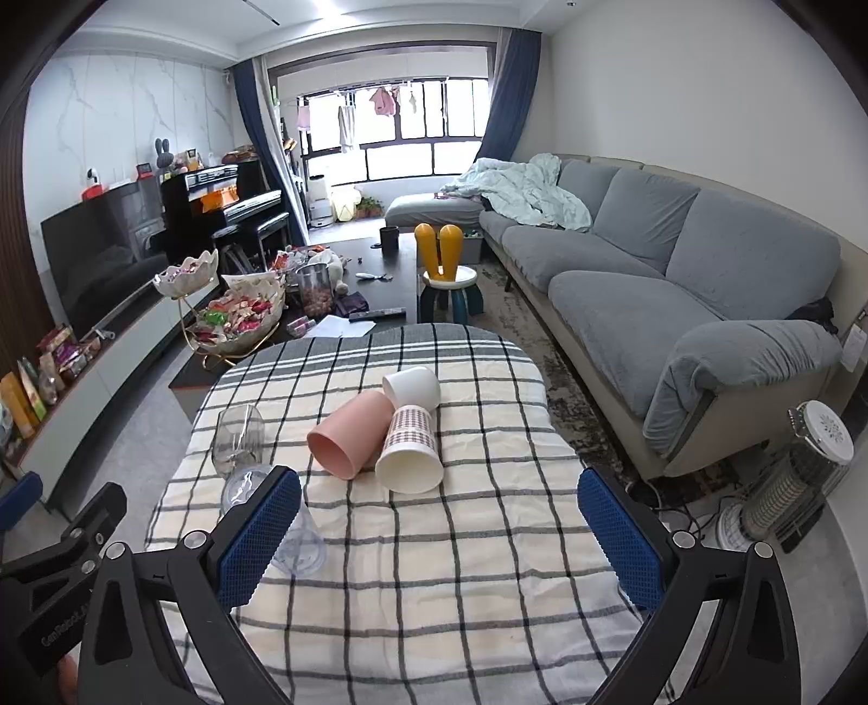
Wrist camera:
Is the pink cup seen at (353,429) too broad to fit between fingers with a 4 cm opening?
Yep

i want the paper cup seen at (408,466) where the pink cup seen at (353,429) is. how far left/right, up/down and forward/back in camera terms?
Left by 6.3 cm / up by 3.5 cm / forward by 1.9 cm

